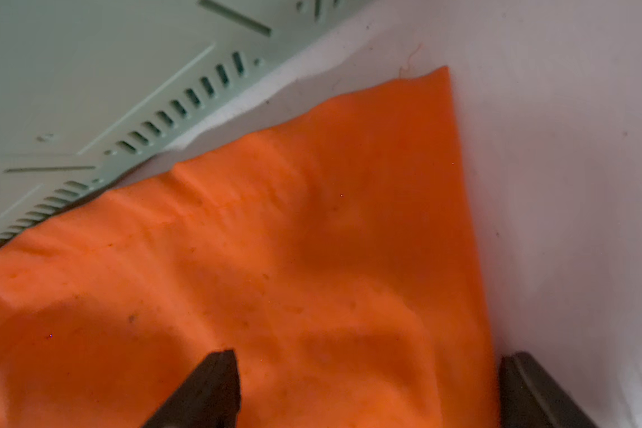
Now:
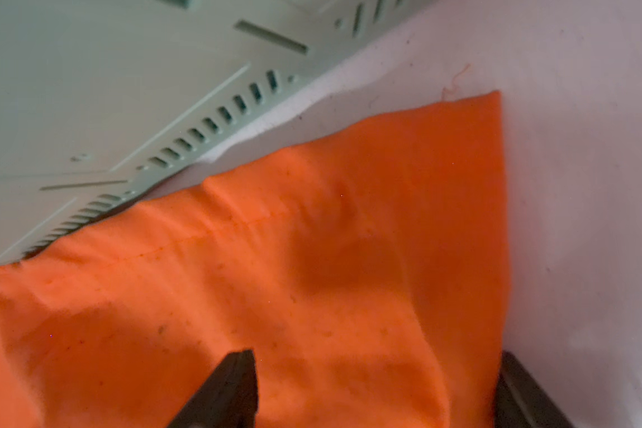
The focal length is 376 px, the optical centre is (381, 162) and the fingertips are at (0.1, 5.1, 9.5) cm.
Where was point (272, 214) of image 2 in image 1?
[242, 197]
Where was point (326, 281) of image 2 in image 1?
[296, 258]
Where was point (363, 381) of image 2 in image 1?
[332, 354]
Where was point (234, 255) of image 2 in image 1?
[205, 238]
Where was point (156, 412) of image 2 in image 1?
[125, 396]
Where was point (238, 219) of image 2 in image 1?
[209, 203]
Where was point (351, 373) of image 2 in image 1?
[320, 347]
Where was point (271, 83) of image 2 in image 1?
[237, 66]
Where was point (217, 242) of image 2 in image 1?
[188, 227]
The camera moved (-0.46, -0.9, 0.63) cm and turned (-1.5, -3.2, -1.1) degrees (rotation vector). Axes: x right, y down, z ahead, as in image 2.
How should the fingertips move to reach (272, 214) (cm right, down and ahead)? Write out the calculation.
Match in image 1: (242, 197)
Lens distortion: small
Without the rotation = (242, 197) rotated by (1.5, 3.2, 1.1) degrees = (265, 184)
Disparity in y = 184 - 214 = -30 px
Pixels from centre = 184 - 162 = 22 px
Depth = (focal length * move down - pixels from centre * move ahead) / disparity = (376 * (-0.9) - 22 * 0.63) / (-30) = (-338.4 - 13.86) / (-30) = -352.26 / (-30) = 11.7 cm
Right of the camera = (x - centre x) * depth / focal length = (272 - 381) * 11.7 / 376 = -3.4 cm
Down from the camera = (y - centre y) * depth / focal length = (214 - 162) * 11.7 / 376 = 1.6 cm
Offset = (right, down, depth) - fingertips = (-3.4, 1.6, 11.7) - (0.1, 5.1, 9.5) = (-3.5, -3.5, 2.2) cm
Between the fingers? no
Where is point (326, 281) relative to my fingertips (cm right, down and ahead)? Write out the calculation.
Match in image 1: (296, 258)
Lens distortion: small
Without the rotation = (296, 258) rotated by (1.5, 3.2, 1.1) degrees = (317, 245)
Disparity in y = 245 - 281 = -36 px
Pixels from centre = 245 - 162 = 83 px
Depth = (focal length * move down - pixels from centre * move ahead) / disparity = (376 * (-0.9) - 83 * 0.63) / (-36) = (-338.4 - 52.29) / (-36) = -390.69 / (-36) = 10.9 cm
Right of the camera ~ -1.6 cm
Down from the camera ~ 3.2 cm
Offset = (right, down, depth) - fingertips = (-1.6, 3.2, 10.9) - (0.1, 5.1, 9.5) = (-1.7, -1.9, 1.4) cm
Between the fingers? no
